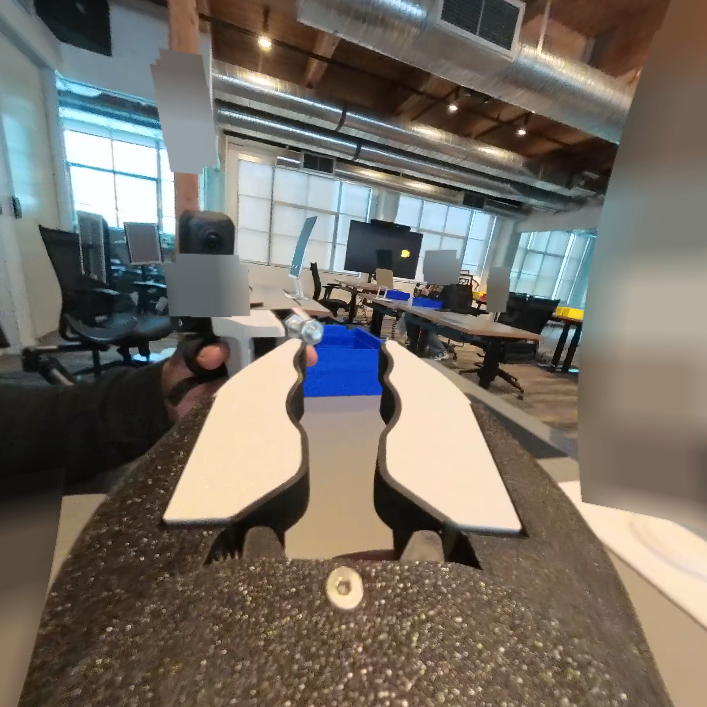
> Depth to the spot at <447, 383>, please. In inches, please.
3.9 inches
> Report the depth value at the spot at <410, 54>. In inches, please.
98.3 inches
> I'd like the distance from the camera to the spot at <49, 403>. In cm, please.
26.0 centimetres
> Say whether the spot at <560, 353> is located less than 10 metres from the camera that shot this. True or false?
true
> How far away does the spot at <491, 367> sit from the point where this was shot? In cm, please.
284.6 centimetres
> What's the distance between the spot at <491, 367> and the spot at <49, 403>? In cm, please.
297.3 centimetres
